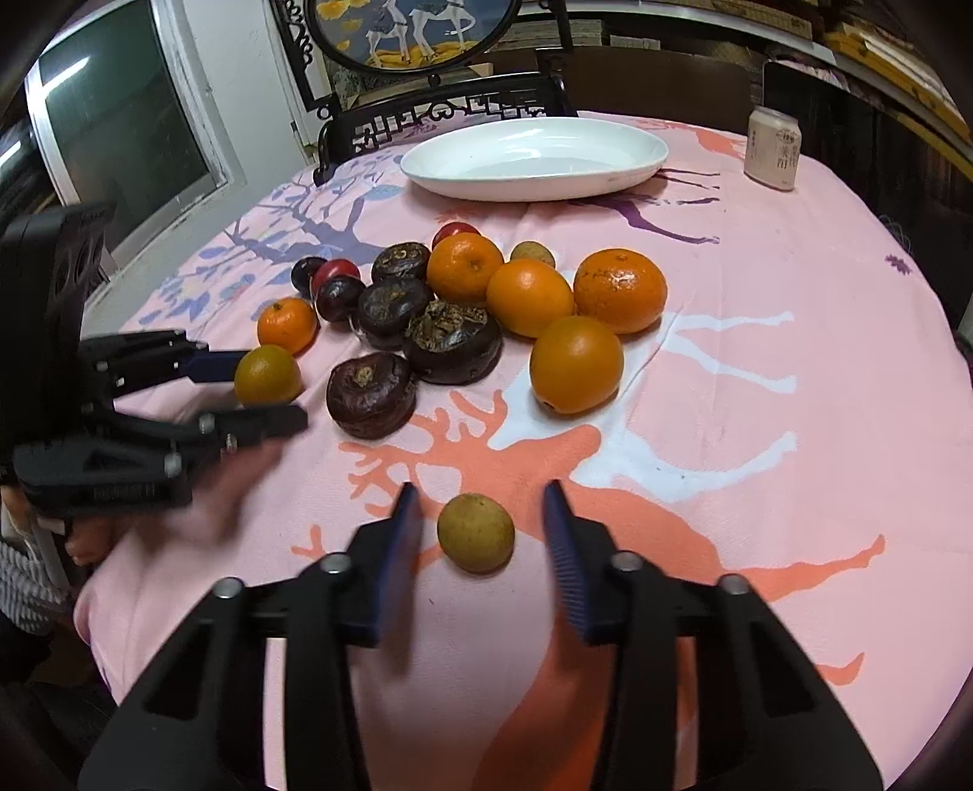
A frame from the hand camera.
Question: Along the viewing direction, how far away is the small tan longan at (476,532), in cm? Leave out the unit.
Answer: 10.4

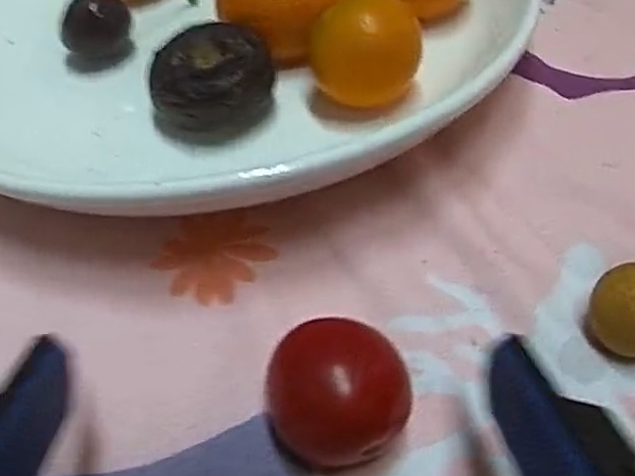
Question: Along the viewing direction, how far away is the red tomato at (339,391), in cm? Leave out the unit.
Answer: 11.4

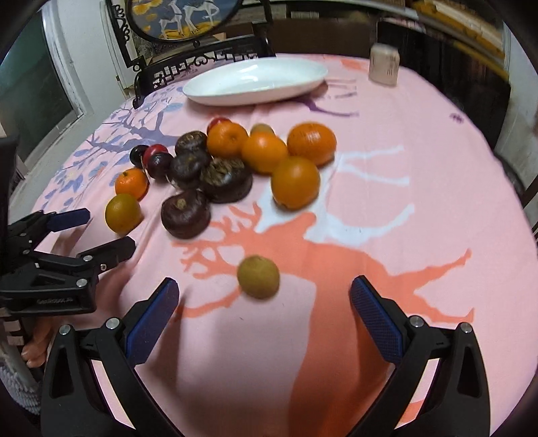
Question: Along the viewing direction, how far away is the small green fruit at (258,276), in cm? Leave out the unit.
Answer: 10.8

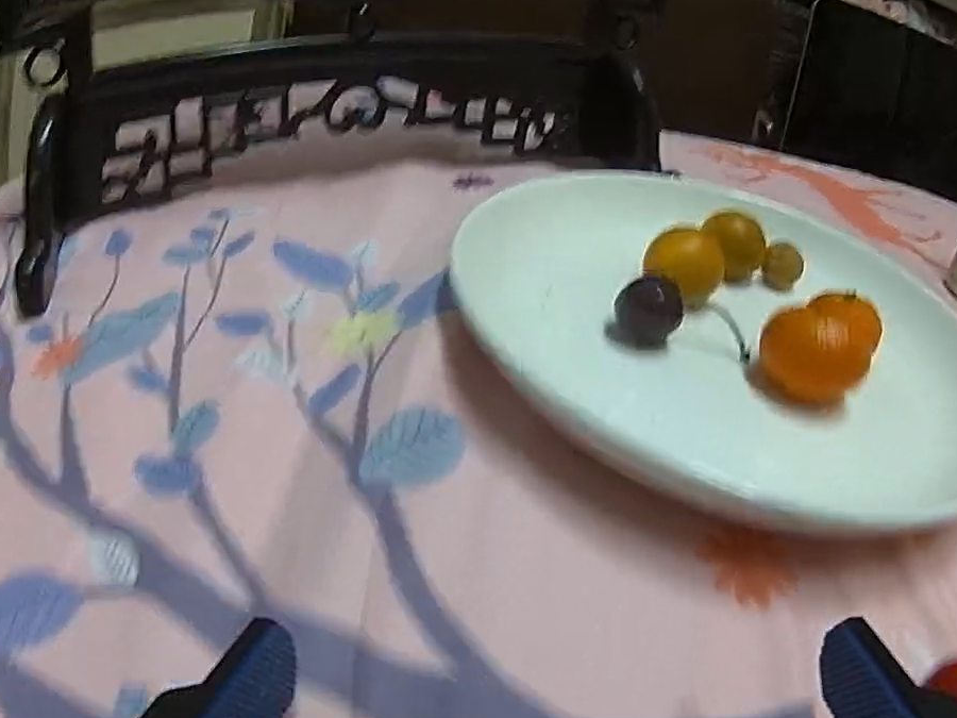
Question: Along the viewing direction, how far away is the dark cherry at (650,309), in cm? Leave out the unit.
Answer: 24.8

